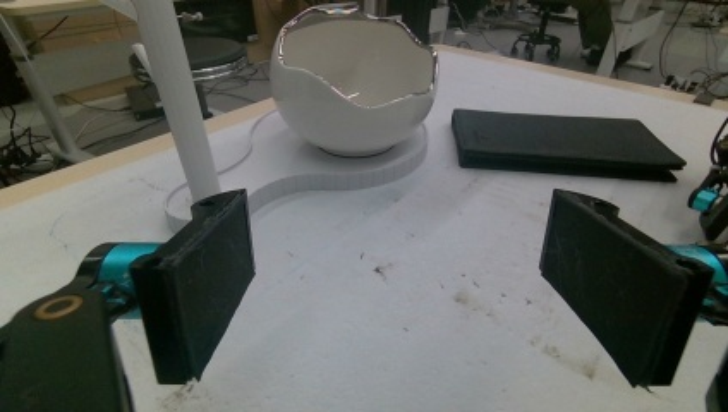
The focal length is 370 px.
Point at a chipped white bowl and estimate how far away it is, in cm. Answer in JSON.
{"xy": [354, 78], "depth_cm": 35.0}
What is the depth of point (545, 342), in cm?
19.2
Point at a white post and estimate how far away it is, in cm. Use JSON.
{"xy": [182, 95], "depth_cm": 21.5}
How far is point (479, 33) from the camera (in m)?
3.366
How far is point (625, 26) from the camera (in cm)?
236.2
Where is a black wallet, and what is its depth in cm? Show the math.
Pixel: (564, 145)
Edge pixels: (454, 137), (673, 151)
Size in the image = √((673 − 454)² + (151 − 137)²) = 219 px
Actual size ≈ 19.2 cm
Distance from the camera = focal length × actual size / size in the image = 370 × 19.2 / 219 = 32.4 cm
